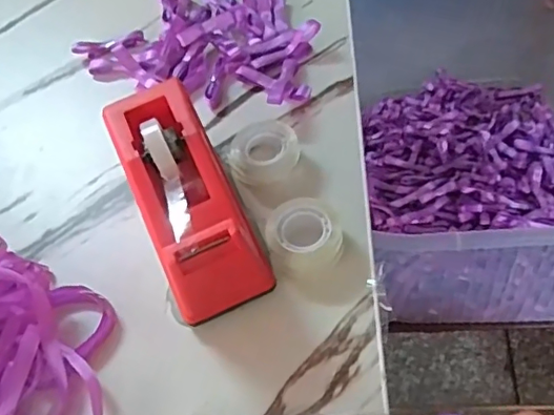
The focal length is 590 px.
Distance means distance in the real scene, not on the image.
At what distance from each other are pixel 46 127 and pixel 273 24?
8.45 inches

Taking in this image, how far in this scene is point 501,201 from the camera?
0.77 meters

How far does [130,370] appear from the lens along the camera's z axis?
1.172 feet

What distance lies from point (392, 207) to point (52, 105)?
18.54 inches

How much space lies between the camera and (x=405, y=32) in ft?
5.15

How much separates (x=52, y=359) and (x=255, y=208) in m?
0.16

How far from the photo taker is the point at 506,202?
765 mm

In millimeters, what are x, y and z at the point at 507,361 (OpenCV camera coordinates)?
(409, 274, 1055)

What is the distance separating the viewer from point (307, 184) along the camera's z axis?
16.36 inches

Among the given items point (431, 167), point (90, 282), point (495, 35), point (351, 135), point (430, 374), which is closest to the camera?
point (90, 282)

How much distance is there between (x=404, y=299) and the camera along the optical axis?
742mm

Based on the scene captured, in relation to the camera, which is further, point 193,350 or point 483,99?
point 483,99

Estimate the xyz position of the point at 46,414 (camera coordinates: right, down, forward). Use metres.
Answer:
(-0.136, 0.122, 0.346)

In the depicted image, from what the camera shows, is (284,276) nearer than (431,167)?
Yes

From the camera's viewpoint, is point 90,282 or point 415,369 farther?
point 415,369

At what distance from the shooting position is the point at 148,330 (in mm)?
370

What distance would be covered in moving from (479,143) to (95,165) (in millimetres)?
600

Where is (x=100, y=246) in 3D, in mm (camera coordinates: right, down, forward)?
(-126, 28, 419)

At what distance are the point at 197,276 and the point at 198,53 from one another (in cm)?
24.7

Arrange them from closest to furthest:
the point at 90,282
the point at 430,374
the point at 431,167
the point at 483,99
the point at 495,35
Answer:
the point at 90,282, the point at 431,167, the point at 483,99, the point at 430,374, the point at 495,35

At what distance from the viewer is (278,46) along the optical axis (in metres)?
0.50

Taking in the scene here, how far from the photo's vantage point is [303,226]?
14.81 inches

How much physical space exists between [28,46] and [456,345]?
865 mm
